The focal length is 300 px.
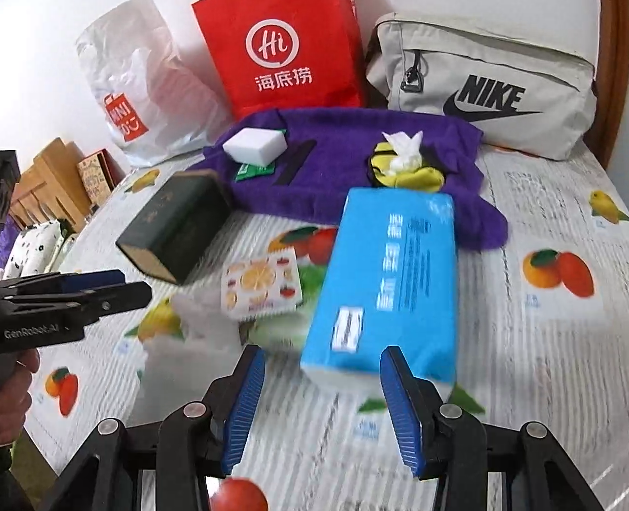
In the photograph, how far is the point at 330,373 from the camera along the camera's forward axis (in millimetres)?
160

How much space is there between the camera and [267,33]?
0.360 meters

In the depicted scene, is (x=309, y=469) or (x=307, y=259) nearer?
(x=309, y=469)

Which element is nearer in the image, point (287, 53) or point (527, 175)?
point (527, 175)

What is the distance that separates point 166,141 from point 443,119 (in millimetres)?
450

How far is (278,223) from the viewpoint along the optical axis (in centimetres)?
32.6

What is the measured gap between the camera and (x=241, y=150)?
0.385 meters

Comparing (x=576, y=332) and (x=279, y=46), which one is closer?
(x=576, y=332)

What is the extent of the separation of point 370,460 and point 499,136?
41.3 cm

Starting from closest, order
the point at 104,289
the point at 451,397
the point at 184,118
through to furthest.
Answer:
the point at 104,289
the point at 451,397
the point at 184,118

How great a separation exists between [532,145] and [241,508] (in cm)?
51.9

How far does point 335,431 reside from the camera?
17.7 centimetres

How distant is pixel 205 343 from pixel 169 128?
0.403m

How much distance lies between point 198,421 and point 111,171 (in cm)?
99.4

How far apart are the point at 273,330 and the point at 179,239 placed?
14.7 centimetres

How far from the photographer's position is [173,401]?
19.9 cm

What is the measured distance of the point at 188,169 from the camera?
382 millimetres

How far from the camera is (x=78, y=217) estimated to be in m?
0.829

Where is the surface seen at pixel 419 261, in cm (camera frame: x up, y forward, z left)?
(-0.3, 18.3, -6.6)

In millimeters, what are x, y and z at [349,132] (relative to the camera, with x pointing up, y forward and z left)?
(186, 423, -51)

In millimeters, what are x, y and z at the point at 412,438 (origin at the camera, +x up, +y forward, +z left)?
(-50, 68, -27)

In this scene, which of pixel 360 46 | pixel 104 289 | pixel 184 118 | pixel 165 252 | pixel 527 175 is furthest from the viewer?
pixel 184 118

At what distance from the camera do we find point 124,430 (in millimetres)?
63
